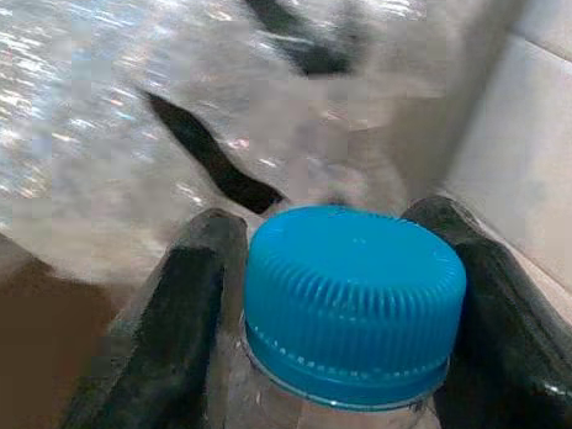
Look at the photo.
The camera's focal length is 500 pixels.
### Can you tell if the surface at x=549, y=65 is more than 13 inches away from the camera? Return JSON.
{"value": true}

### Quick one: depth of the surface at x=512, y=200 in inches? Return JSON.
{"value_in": 24.7}

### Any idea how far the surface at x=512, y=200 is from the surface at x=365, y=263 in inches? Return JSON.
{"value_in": 24.6}

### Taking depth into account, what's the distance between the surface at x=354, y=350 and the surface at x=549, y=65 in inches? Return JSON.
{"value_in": 24.2}

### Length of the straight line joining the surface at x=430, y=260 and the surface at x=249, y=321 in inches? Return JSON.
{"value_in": 1.0}

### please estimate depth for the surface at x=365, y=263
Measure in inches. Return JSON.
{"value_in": 2.6}

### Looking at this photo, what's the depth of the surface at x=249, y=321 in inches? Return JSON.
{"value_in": 2.8}

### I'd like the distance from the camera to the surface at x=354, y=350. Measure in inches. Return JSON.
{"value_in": 2.4}

